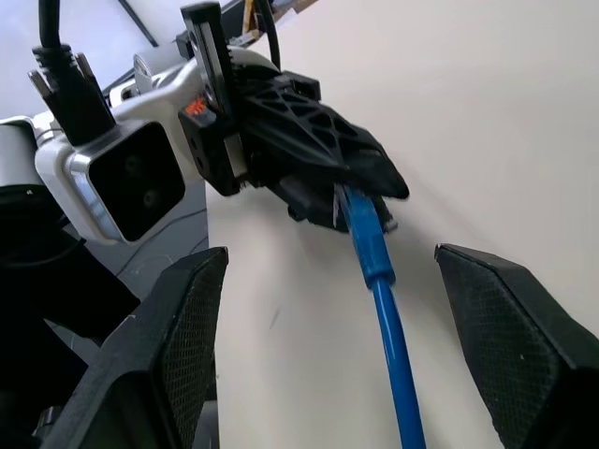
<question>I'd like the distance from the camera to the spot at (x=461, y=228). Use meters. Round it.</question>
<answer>Approximately 0.20 meters.</answer>
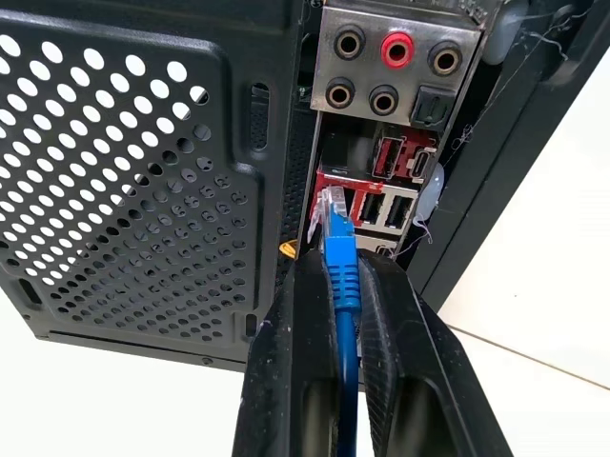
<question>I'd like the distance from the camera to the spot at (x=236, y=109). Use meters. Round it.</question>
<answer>Approximately 0.11 meters.</answer>
